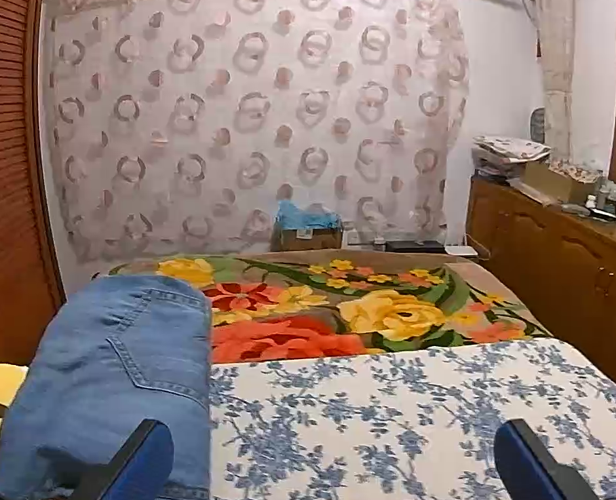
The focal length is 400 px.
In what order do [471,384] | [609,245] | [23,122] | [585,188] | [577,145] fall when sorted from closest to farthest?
[471,384] < [23,122] < [609,245] < [585,188] < [577,145]

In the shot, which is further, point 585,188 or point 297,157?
point 297,157

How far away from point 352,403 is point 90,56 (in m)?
2.147

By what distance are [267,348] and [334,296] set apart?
359 millimetres

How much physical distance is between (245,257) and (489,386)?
119.5 centimetres

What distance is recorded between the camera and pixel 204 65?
190.2cm

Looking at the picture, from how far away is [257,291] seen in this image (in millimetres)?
1279

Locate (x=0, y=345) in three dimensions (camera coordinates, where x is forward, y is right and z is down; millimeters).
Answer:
(788, -774, 197)

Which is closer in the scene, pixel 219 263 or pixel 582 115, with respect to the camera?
pixel 219 263

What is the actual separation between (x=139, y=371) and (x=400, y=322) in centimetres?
90.9

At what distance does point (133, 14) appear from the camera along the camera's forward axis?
1714mm

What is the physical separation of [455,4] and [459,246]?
4.903 ft

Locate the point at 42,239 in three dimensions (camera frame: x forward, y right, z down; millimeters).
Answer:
(1085, -827, -67)

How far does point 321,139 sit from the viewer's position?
2.143m

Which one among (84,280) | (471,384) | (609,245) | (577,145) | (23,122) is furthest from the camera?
(84,280)

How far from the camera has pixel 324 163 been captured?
7.174ft

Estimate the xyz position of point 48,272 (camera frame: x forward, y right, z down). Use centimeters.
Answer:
(111.1, -82.7, 3.6)

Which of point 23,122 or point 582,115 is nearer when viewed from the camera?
point 23,122

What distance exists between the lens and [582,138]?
1825 millimetres

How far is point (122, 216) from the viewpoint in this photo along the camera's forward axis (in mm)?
2064

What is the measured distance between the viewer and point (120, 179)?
1.998m

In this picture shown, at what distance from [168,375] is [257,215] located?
76.57 inches

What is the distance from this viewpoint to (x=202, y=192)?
2117 mm
